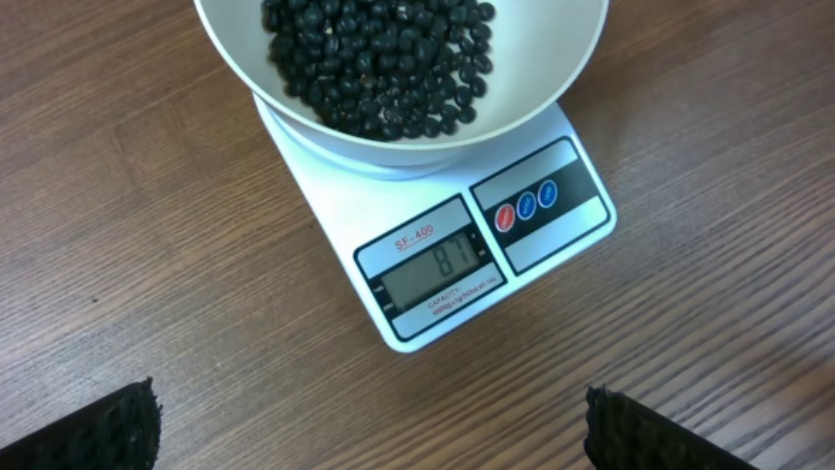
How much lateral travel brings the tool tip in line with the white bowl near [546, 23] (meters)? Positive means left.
-0.078
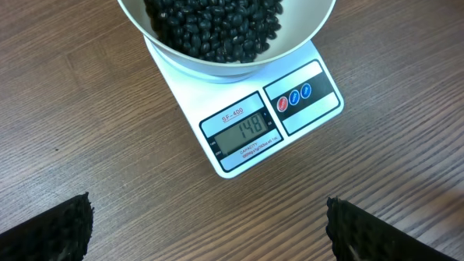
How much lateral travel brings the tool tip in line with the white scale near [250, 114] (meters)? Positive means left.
-0.034
